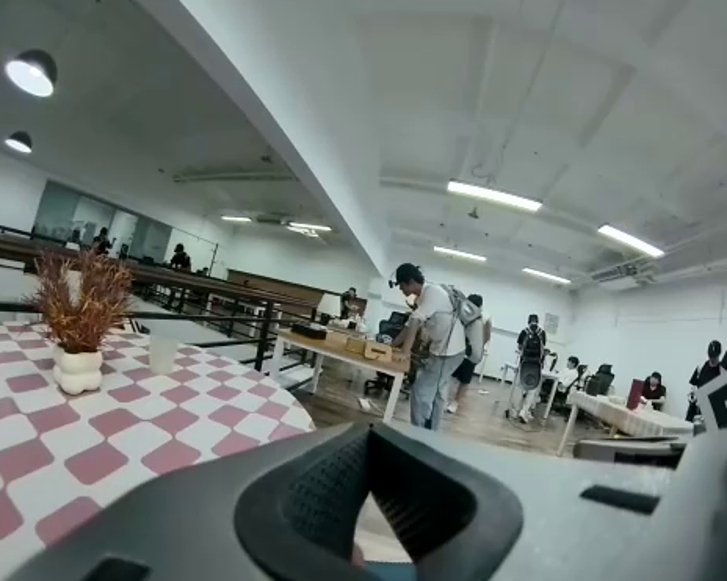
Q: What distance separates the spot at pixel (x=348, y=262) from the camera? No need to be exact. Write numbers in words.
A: Nineteen feet
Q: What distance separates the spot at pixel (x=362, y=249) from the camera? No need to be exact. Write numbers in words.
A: Fourteen feet
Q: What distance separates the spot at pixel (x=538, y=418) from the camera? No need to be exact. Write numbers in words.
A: Ten feet
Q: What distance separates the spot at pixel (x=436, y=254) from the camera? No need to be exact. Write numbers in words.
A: Nineteen feet
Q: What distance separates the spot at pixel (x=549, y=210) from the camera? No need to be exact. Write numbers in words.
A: Eleven feet
